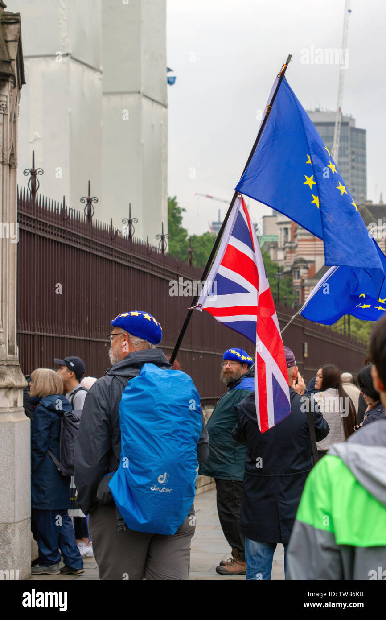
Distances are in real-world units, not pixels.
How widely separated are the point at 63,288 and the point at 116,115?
53.5 ft

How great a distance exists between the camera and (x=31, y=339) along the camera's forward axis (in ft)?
23.4

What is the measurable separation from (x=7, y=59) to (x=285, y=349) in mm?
3301

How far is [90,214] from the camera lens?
27.8ft

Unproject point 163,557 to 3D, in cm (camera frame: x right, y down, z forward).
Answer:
(-15, 124, 381)

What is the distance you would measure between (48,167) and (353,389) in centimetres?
1049

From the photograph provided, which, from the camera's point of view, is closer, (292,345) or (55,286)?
(55,286)

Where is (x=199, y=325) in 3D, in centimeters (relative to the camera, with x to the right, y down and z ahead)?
(10, 25, 1199)

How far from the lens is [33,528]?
6.72 meters

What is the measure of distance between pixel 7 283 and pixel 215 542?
3.98 m

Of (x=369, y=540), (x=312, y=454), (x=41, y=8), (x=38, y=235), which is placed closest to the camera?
(x=369, y=540)

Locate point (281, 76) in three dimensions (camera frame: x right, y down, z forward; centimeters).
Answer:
(63, -167, 545)

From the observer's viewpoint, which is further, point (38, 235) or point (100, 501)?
point (38, 235)

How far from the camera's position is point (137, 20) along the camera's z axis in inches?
877

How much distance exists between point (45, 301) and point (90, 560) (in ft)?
8.59

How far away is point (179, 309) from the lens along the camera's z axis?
10812mm

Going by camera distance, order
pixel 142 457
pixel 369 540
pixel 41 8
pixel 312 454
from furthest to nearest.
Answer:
pixel 41 8
pixel 312 454
pixel 142 457
pixel 369 540

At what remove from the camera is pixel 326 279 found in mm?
6809

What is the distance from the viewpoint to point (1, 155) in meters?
6.25

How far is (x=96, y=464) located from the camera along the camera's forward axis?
12.4 feet

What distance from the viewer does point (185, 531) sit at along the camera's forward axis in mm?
3885

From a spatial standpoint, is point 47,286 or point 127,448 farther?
point 47,286

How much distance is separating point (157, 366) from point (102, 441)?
0.49 m
